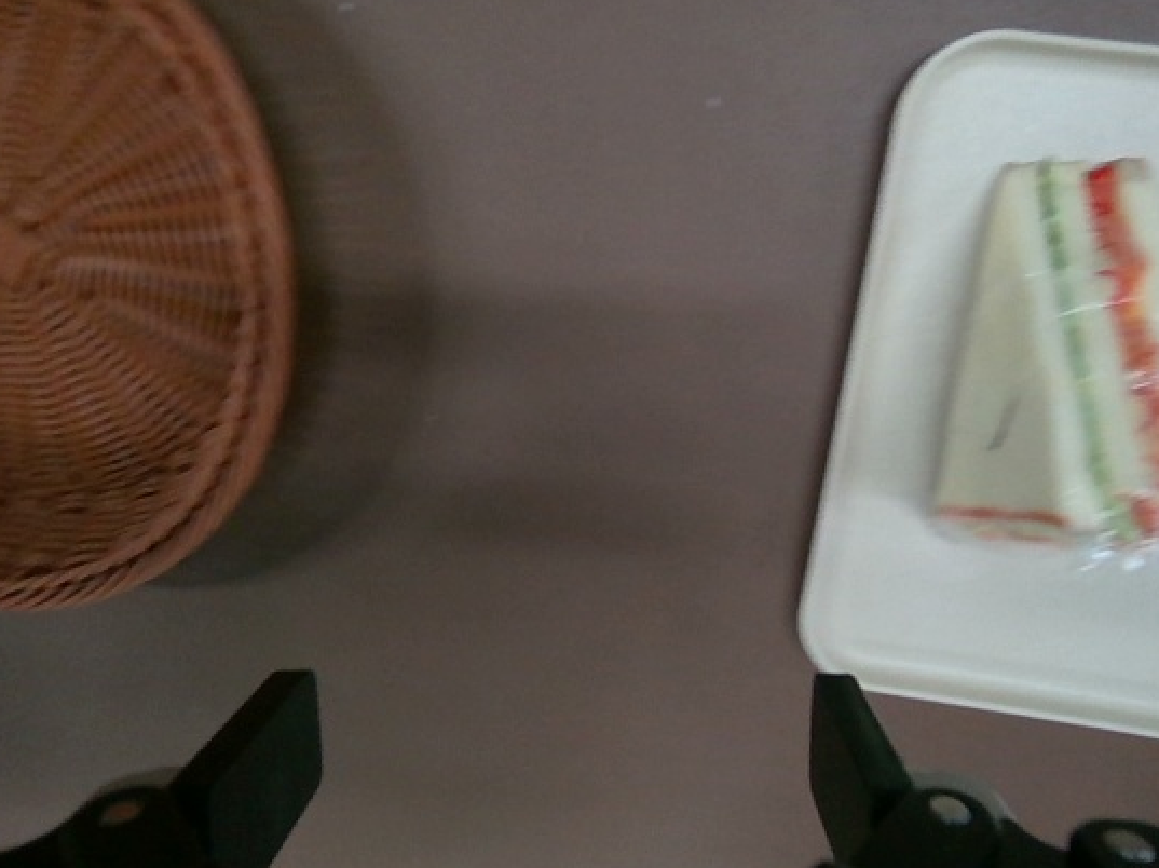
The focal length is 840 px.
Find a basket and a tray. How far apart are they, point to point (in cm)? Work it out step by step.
Basket: pixel (91, 299), depth ≈ 35.4 cm
Tray: pixel (974, 622), depth ≈ 35.7 cm
Gap across the image ≈ 40.1 cm
Depth gap = 35.7 − 35.4 = 0.3 cm
Straight-line distance = √(gap across the image² + depth gap²) = √(40.1² + 0.3²) = 40.1 cm
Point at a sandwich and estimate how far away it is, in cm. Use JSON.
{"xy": [1078, 365], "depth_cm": 25.8}
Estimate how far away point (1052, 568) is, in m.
0.35
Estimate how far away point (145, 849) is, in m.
0.10
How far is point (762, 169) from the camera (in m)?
0.32
